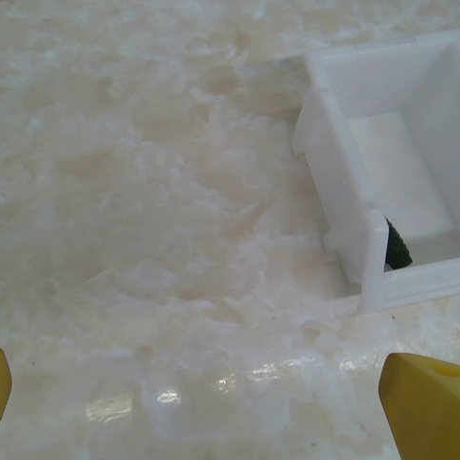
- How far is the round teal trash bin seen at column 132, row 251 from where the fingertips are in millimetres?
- I don't see a round teal trash bin.
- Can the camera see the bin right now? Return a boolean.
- true
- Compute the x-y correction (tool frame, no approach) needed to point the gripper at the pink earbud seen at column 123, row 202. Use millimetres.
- I don't see a pink earbud.
